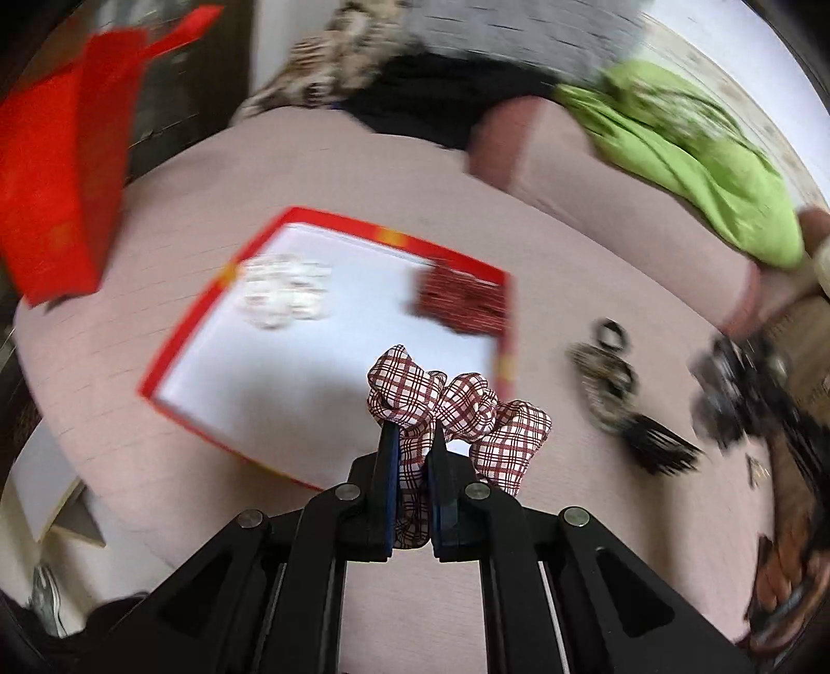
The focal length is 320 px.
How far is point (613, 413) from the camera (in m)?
0.297
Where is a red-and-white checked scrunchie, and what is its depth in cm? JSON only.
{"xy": [459, 402], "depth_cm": 11.8}
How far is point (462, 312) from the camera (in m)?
0.283
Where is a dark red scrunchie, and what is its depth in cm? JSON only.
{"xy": [465, 301], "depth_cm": 28.9}
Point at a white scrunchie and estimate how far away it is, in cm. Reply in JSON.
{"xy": [283, 296], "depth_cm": 23.4}
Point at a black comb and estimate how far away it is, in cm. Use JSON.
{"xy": [667, 451], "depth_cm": 24.7}
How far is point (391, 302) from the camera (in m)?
0.304
